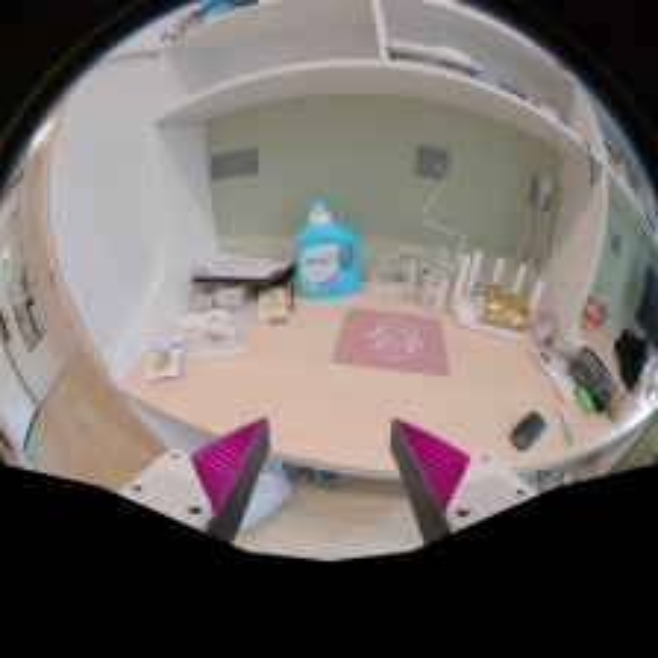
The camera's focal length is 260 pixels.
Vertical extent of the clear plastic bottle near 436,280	178 mm
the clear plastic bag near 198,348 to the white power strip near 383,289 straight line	544 mm
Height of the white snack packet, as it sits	24 mm
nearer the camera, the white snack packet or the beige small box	the white snack packet
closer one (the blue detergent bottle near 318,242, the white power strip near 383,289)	the blue detergent bottle
